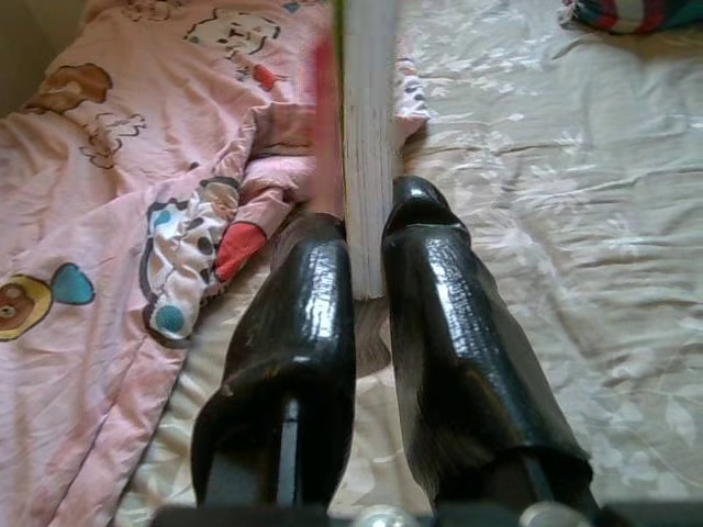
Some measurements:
### How far does the camera sit from the thin book at (367,121) (millimeters)? Reply in plain English.
The camera is 74 mm from the thin book at (367,121).

### Give the 3D distance separating the spot at (616,43) and the thin book at (367,121). [millimeters] Reply in plain English.
Looks like 921 mm.

### what depth is the spot at (616,43) at
[millimeters] Reply in plain English.
777 mm, roughly.

### Please report the distance between the lens and the spot at (599,402). [millimeters] Reply in plain English.
Maybe 386 mm.

### Calculate the distance from the spot at (86,488) to the spot at (599,402). [millimeters] Reply in plain English.
I'd say 435 mm.

### What distance separates the spot at (661,202) from the spot at (167,315) (millimeters)? Reply in plain English.
I'd say 587 mm.

